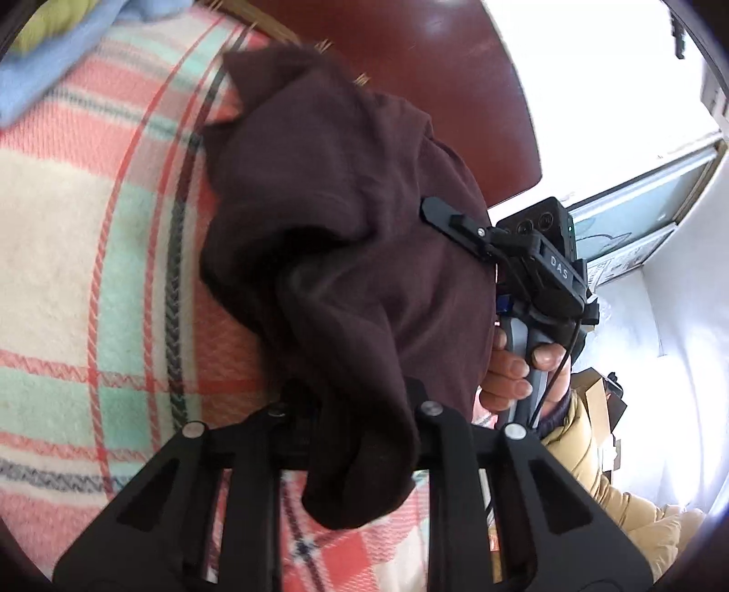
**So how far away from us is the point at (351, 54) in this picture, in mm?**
251

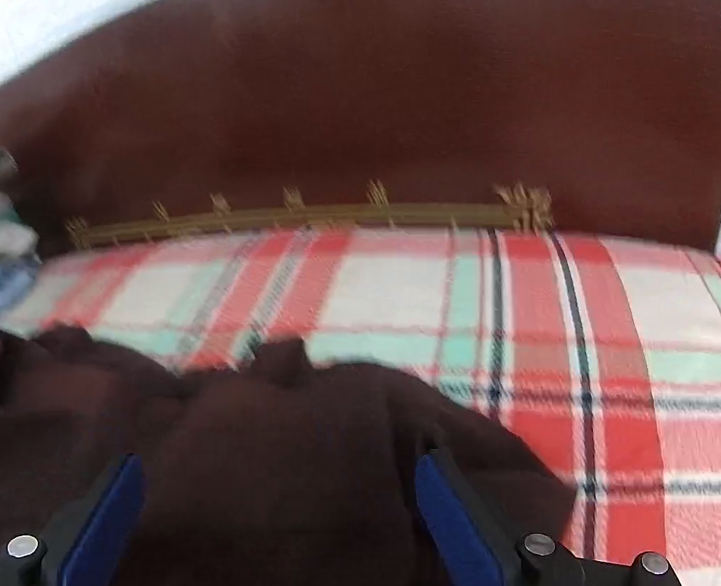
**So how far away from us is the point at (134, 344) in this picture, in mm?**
277

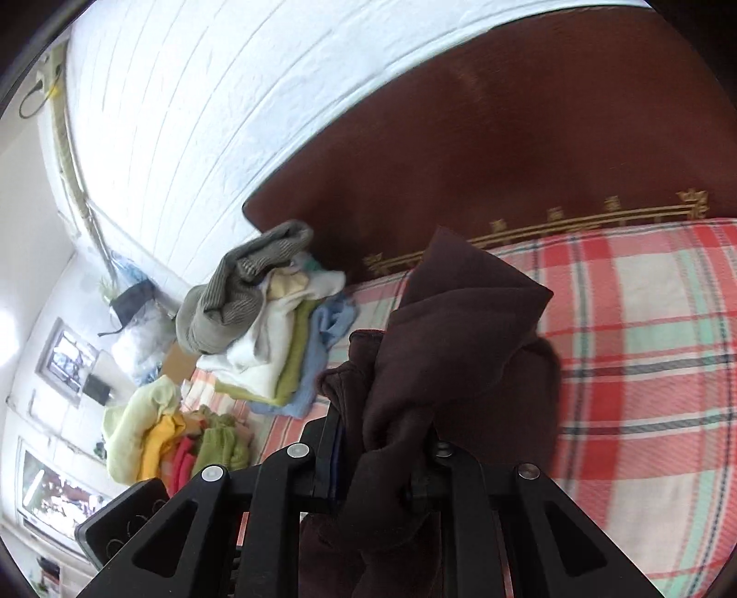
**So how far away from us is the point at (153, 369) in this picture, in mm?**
992

